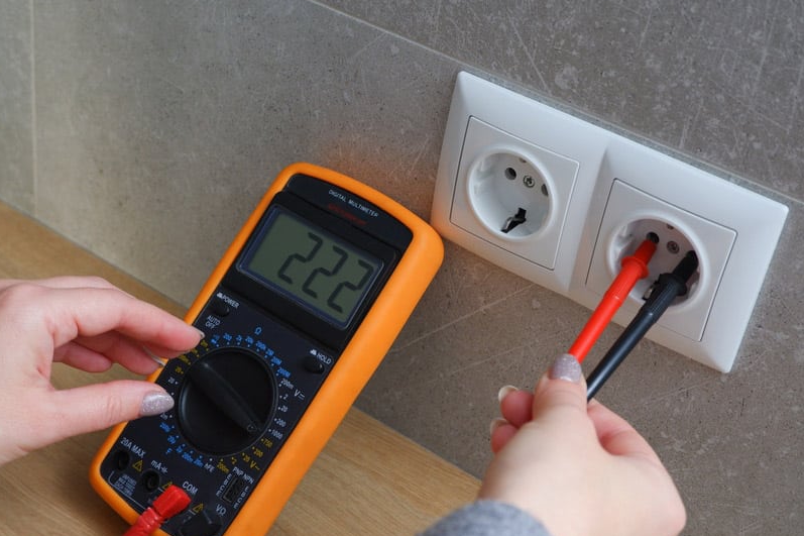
Looking at this photo, what's the depth of the white wall outlet at (600, 215)?
(A) 216 centimeters
(B) 69 centimeters
(C) 122 centimeters
(D) 39 centimeters
Answer: (B) 69 centimeters
How far are the spot at (422, 85) and the white wall outlet at (600, 215) from each other?
(A) 18 centimeters
(B) 10 centimeters
Answer: (B) 10 centimeters
Estimate depth: the digital multimeter at (274, 357).
(A) 74 centimeters
(B) 190 centimeters
(C) 119 centimeters
(D) 305 centimeters
Answer: (A) 74 centimeters
The rotary selector dial at (226, 401) is how far from the camera?
(A) 73 centimeters
(B) 34 centimeters
Answer: (A) 73 centimeters
What depth would a depth sensor at the camera report for the black probe at (645, 319)?
(A) 110 centimeters
(B) 40 centimeters
(C) 67 centimeters
(D) 181 centimeters
Answer: (C) 67 centimeters
What distance is the red probe at (614, 296) from the camera at?
(A) 121 centimeters
(B) 67 centimeters
Answer: (B) 67 centimeters
Estimate how far the red probe at (614, 296) lies from the spot at (791, 197) in the physical scene.
(A) 8 centimeters
(B) 13 centimeters
Answer: (A) 8 centimeters
What's the z-distance of the spot at (13, 293) from the camera?
(A) 40 centimeters
(B) 116 centimeters
(C) 68 centimeters
(D) 199 centimeters
Answer: (C) 68 centimeters
